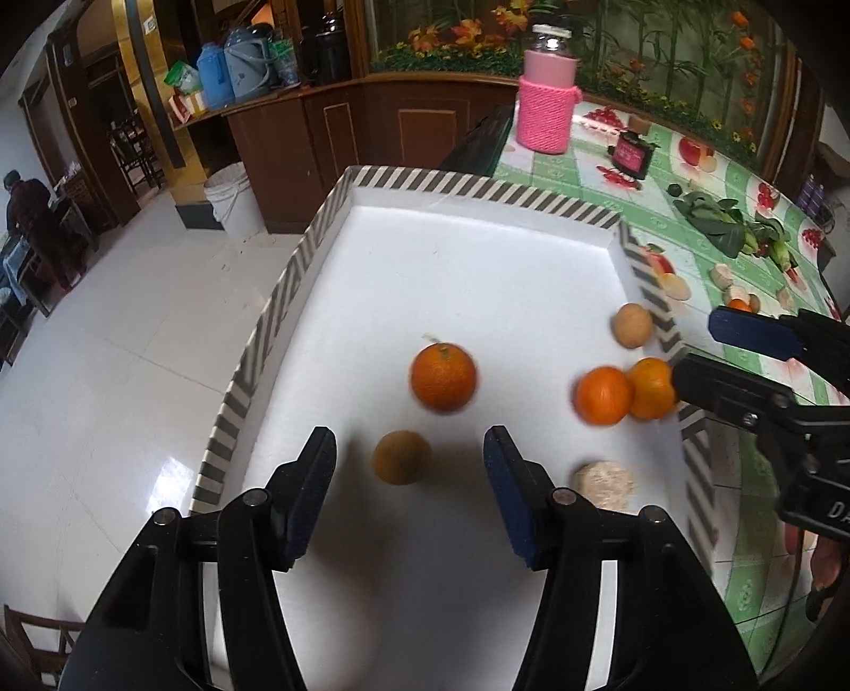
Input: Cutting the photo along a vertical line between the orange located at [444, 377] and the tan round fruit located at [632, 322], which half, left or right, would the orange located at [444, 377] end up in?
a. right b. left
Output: b. left
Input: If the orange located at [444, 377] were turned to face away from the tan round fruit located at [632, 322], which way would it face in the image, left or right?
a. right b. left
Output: b. left
